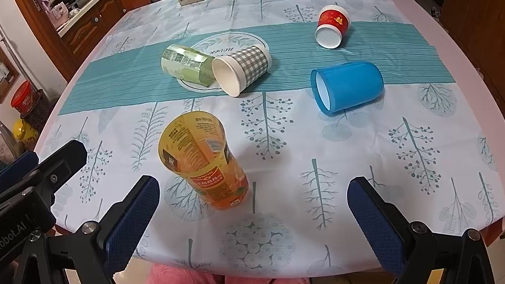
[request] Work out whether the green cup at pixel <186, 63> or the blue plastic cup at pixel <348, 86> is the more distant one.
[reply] green cup
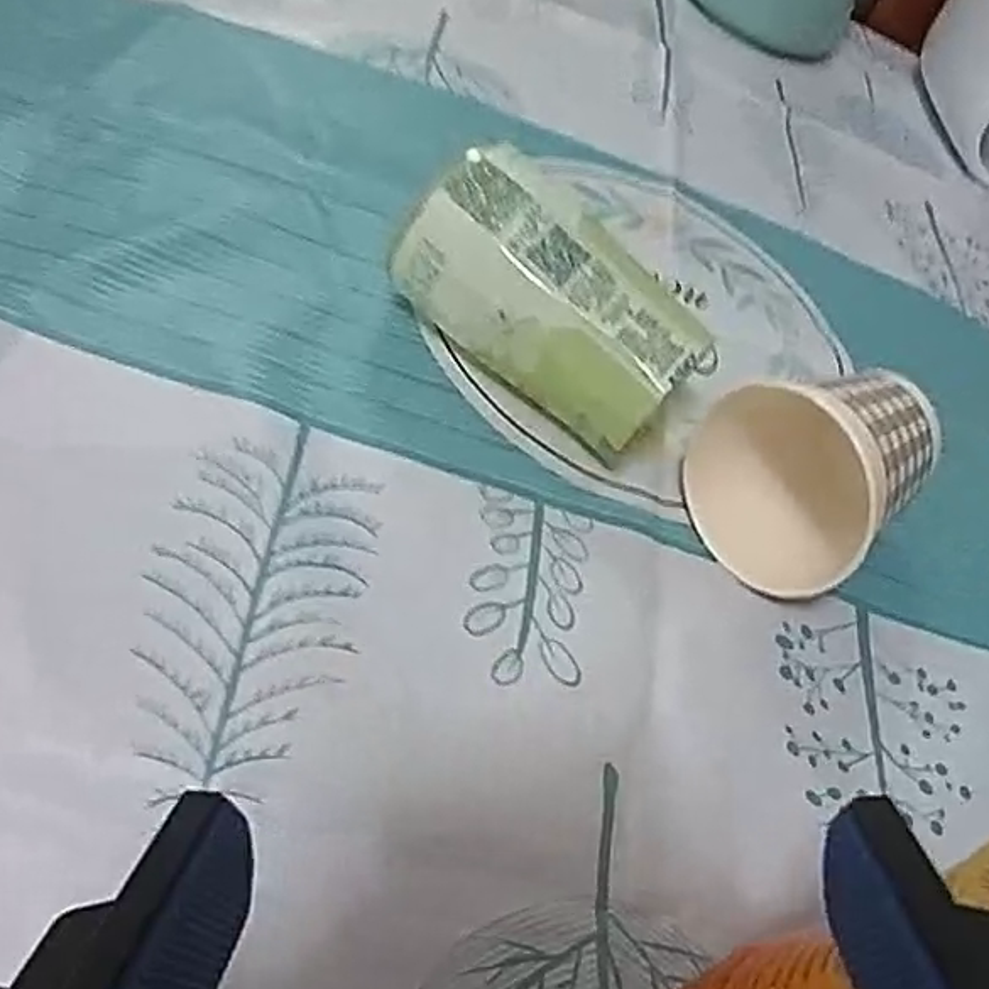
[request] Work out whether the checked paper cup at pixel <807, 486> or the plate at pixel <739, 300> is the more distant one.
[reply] plate
